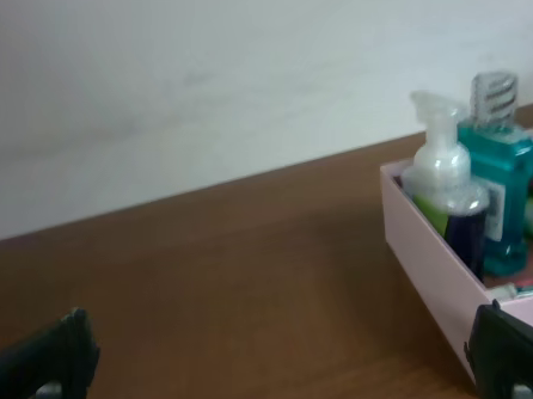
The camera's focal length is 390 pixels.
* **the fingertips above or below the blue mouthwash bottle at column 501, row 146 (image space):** Below
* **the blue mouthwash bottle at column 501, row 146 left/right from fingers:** Right by 16 cm
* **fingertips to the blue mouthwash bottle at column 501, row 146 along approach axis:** 21 cm
